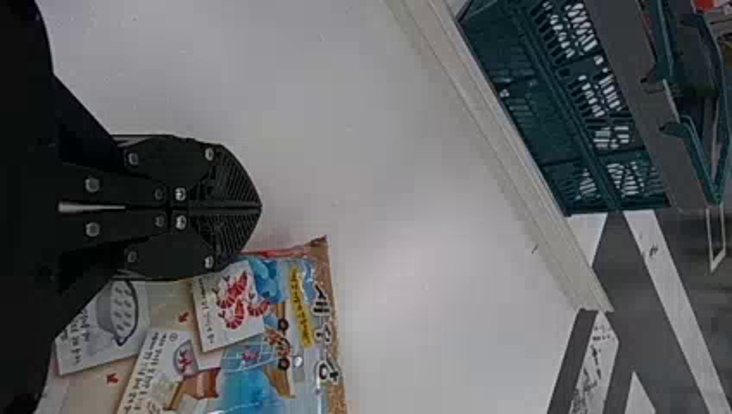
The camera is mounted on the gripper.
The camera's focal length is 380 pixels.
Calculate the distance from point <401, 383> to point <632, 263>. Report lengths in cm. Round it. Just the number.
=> 320
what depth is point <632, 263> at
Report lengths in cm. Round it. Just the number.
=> 282
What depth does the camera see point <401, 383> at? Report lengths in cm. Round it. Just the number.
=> 31
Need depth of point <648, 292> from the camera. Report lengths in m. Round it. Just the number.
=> 2.99
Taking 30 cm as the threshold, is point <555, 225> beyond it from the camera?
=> yes
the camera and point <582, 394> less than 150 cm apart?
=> no
